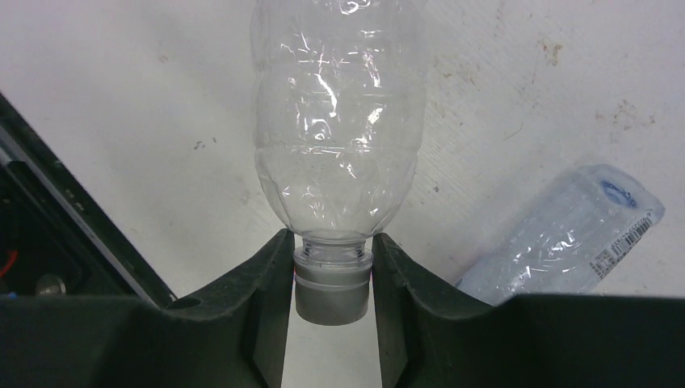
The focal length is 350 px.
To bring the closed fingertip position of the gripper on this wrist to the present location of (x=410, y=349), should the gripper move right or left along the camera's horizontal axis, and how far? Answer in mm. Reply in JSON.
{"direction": "right", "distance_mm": 17}

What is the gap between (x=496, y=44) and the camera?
256 millimetres

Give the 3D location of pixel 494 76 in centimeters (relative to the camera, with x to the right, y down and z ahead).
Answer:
(11.4, -8.6, 25.6)

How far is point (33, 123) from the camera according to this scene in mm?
325

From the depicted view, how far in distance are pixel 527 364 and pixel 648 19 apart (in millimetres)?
313

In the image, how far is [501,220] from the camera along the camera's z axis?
0.846 ft

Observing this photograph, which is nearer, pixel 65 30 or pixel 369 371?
pixel 369 371

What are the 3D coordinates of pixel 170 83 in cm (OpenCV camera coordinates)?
(-14.6, -9.5, 30.1)

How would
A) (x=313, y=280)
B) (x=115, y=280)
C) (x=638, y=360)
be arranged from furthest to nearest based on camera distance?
(x=115, y=280)
(x=313, y=280)
(x=638, y=360)

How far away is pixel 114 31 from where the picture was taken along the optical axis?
1.015 feet

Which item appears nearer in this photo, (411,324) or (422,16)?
(411,324)

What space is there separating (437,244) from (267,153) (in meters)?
0.183

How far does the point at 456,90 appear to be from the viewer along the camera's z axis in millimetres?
261

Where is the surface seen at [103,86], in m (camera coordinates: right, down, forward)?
(-0.213, -0.096, 0.312)

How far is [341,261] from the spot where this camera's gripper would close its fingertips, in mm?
25

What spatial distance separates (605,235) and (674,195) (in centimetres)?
8.5

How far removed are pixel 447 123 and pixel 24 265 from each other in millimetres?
399

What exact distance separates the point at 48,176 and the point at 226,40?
8.26 inches

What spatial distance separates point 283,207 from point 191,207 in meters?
0.207

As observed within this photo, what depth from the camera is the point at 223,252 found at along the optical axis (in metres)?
0.296

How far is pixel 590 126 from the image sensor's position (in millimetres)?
246

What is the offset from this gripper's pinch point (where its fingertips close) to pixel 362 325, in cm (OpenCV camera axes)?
(2.1, 8.6, 12.7)

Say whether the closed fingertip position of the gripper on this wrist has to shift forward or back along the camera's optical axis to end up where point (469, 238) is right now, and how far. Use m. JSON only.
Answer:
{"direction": "forward", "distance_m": 0.113}

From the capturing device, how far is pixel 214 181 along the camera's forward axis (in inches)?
11.64

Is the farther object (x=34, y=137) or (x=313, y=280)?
(x=34, y=137)

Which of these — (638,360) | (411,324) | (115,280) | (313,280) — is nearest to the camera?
(638,360)

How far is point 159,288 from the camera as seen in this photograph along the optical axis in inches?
12.03
